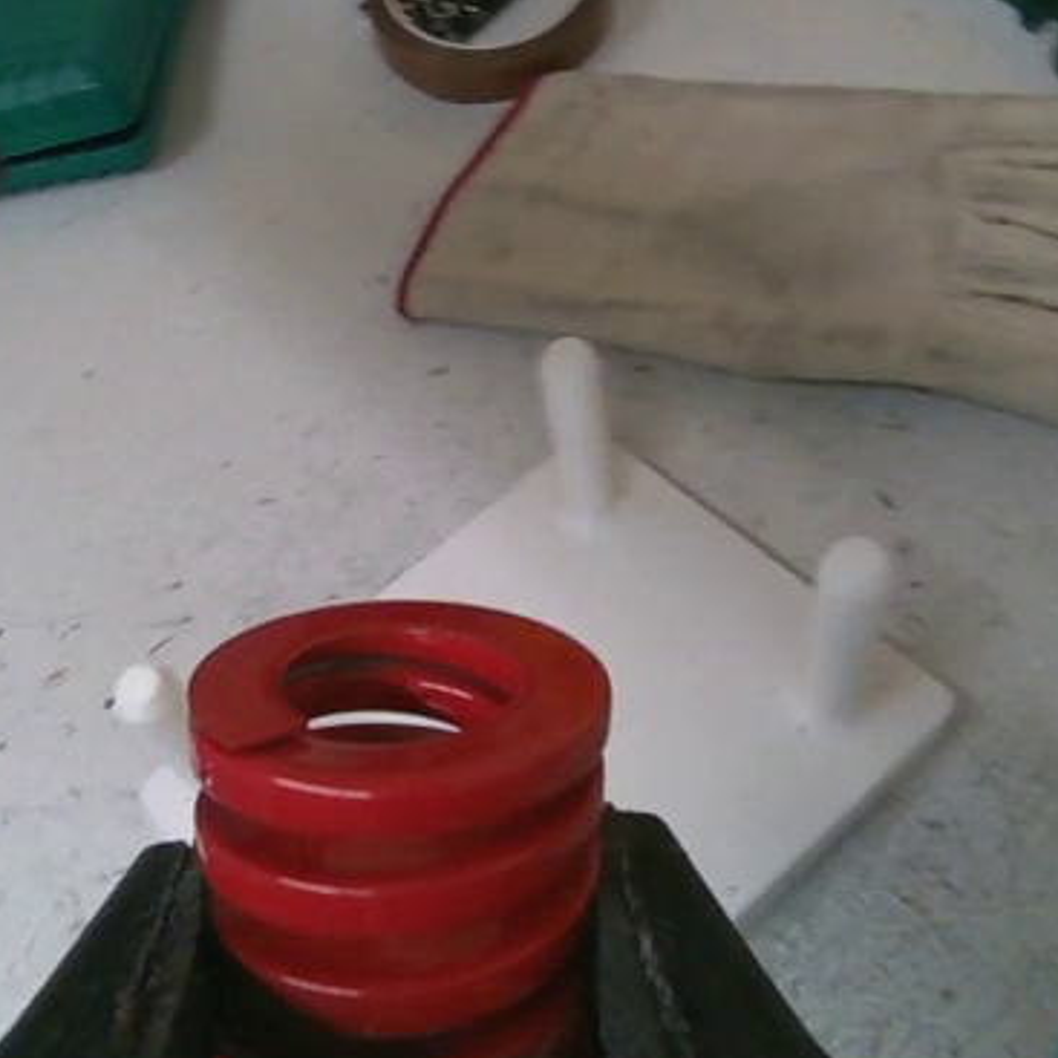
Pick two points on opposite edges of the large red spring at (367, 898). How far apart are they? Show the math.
Physical size ≈ 2.7 cm
Endpoints: (211, 898), (592, 898)
Apparent size = 592 − 211 = 381 px
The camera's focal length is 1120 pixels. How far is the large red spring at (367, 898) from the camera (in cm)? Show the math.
Distance = focal length × physical size ÷ apparent size = 1120 × 2.7 ÷ 381 = 7.9 cm
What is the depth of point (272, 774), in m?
0.08
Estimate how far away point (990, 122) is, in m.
0.35
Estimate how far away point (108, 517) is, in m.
0.36
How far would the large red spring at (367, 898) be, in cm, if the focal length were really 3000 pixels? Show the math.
Distance = focal length × physical size ÷ apparent size = 3000 × 2.7 ÷ 381 = 21.3 cm
